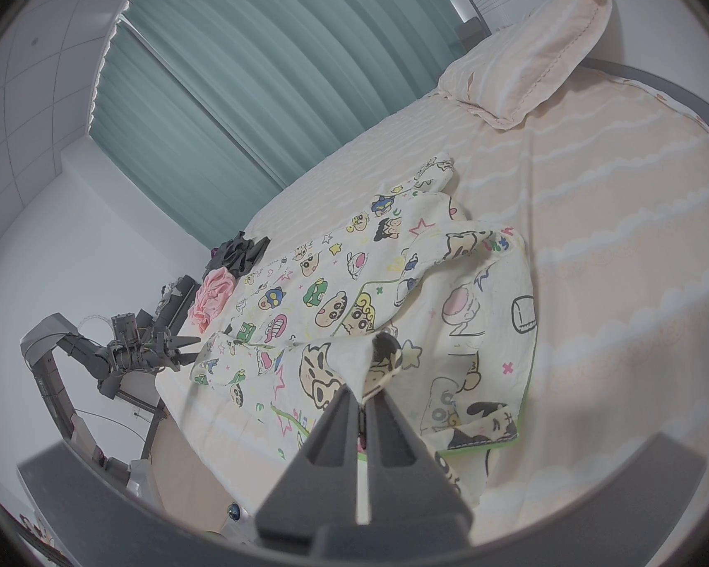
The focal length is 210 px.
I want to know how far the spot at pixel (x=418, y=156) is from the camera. 38.8 centimeters, roughly.
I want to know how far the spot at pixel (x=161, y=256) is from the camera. 192.6 centimeters, roughly.
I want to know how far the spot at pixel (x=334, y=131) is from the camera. 129.1 centimeters, roughly.
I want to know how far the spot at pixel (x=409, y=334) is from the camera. 16.8 centimeters, roughly.
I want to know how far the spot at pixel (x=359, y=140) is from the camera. 94.4 centimeters, roughly.
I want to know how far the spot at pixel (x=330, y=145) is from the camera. 137.3 centimeters, roughly.
